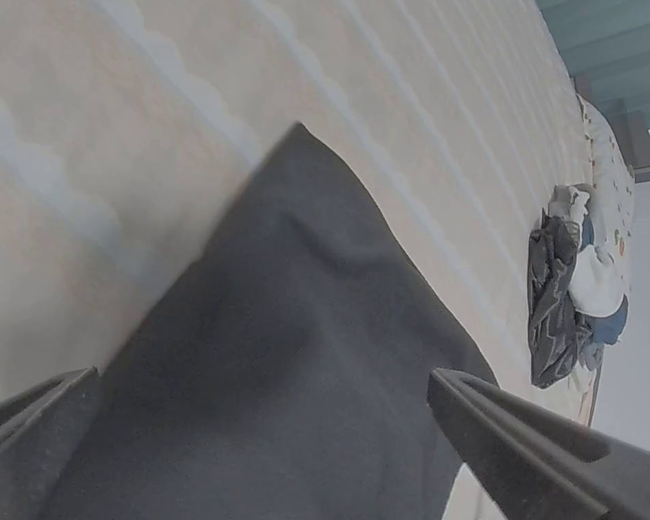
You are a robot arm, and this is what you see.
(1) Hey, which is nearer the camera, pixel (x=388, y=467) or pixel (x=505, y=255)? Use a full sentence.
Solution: Of pixel (x=388, y=467) and pixel (x=505, y=255), the shallower in depth is pixel (x=388, y=467).
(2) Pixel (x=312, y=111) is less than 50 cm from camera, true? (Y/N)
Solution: Y.
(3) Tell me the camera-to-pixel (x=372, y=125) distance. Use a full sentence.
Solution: The z-distance from the camera to pixel (x=372, y=125) is 23.6 cm.
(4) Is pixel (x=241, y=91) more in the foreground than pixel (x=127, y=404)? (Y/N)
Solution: N.
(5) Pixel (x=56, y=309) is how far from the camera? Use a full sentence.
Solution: The camera is separated from pixel (x=56, y=309) by 10.8 cm.
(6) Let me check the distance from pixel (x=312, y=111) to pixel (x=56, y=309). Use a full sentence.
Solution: The Euclidean distance from pixel (x=312, y=111) to pixel (x=56, y=309) measures 16.6 cm.
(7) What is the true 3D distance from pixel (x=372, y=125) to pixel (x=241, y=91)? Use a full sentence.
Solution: Between pixel (x=372, y=125) and pixel (x=241, y=91), the distance is 10.5 cm.
